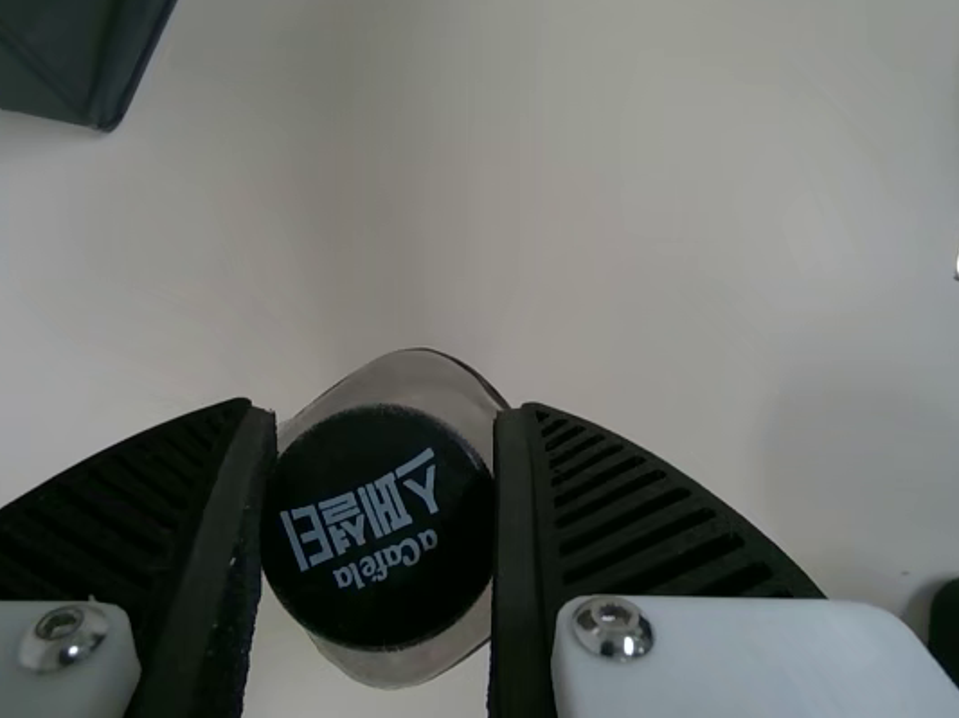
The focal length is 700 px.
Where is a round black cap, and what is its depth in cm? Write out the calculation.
Position in the image: (380, 501)
Endpoints: (377, 407), (377, 648)
Span in the image = 648 − 407 = 241 px
Real span ≈ 3.8 cm
Distance = focal length × real span ÷ span in the image = 700 × 3.8 ÷ 241 = 11.0 cm
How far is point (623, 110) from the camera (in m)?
0.345
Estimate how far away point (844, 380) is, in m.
0.301
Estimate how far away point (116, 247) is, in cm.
36.8
